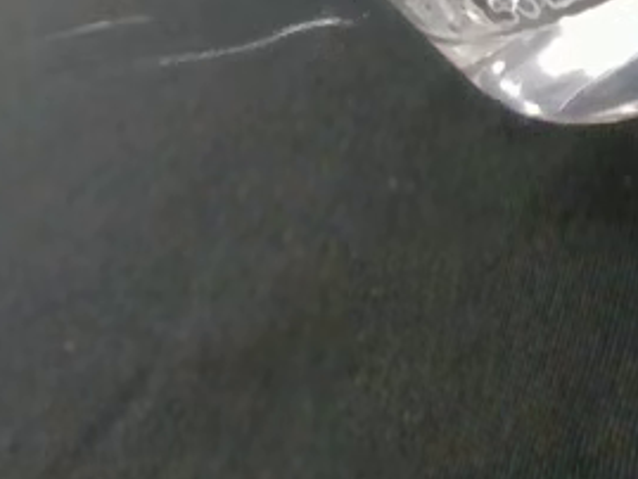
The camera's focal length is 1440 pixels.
Point 373,439 appears at a camera distance of 16 cm.
Point 259,335 appears at a camera distance of 19 cm.
Point 207,176 appears at a camera distance of 23 cm.
Point 392,117 appears at a camera distance of 20 cm.
Point 575,160 appears at a camera distance of 16 cm.
Point 375,207 appears at a camera distance of 19 cm.
The camera sees point 470,209 at a depth of 17 cm.
